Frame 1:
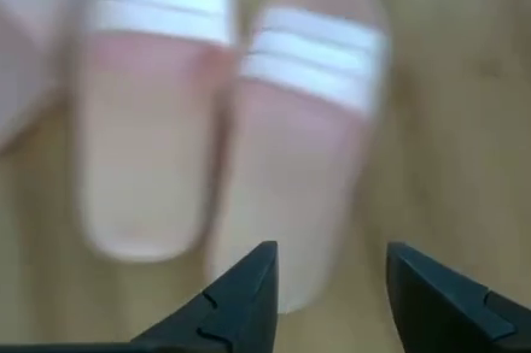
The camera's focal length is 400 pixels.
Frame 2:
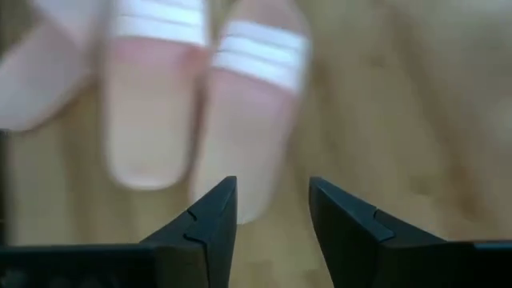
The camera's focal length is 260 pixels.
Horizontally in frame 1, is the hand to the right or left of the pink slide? right
